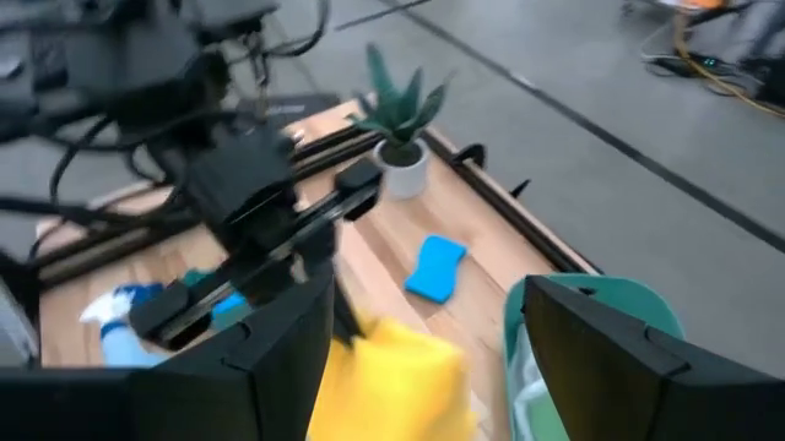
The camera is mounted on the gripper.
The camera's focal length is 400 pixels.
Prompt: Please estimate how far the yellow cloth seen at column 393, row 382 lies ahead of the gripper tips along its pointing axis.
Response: 8.6 cm

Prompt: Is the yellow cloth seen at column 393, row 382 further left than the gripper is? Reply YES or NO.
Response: YES

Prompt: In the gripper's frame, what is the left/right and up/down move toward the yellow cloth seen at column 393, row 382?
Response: left by 1.0 cm; down by 11.1 cm

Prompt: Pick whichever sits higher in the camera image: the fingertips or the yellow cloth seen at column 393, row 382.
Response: the fingertips

